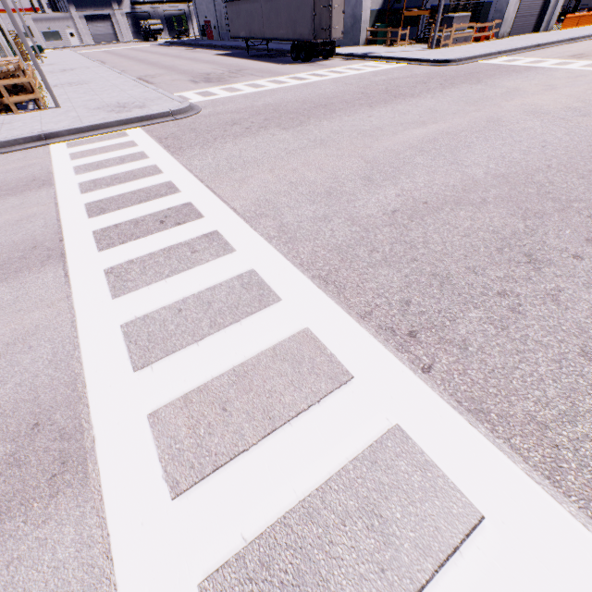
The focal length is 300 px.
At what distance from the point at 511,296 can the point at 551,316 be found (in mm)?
455

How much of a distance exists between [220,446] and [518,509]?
234 centimetres

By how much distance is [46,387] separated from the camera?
3.11 meters

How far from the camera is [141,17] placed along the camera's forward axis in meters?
64.6

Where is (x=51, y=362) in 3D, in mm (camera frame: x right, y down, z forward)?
(-2764, 747, 3344)

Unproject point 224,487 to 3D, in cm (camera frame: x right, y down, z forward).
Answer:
(-57, 153, 236)

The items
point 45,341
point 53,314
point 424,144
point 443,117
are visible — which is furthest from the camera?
point 443,117

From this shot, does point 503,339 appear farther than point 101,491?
Yes

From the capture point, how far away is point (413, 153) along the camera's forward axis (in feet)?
24.6

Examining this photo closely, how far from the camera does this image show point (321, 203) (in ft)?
19.0

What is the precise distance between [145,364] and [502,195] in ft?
21.8

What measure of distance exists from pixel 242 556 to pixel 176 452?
3.14 ft

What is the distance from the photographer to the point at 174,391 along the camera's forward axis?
2998 millimetres

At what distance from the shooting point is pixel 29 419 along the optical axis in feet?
9.39

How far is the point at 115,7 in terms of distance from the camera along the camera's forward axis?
2415 inches

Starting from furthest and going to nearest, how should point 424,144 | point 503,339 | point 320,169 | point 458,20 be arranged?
point 458,20 → point 424,144 → point 320,169 → point 503,339

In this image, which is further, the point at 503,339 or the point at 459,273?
the point at 459,273

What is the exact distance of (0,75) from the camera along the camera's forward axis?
1390 cm

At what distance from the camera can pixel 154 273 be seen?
14.5 feet

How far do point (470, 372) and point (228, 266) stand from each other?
3.36 m

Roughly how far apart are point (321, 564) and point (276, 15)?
31960 millimetres

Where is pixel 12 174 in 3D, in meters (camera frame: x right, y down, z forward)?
(-7.53, -3.23, 7.86)

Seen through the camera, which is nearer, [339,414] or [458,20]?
[339,414]
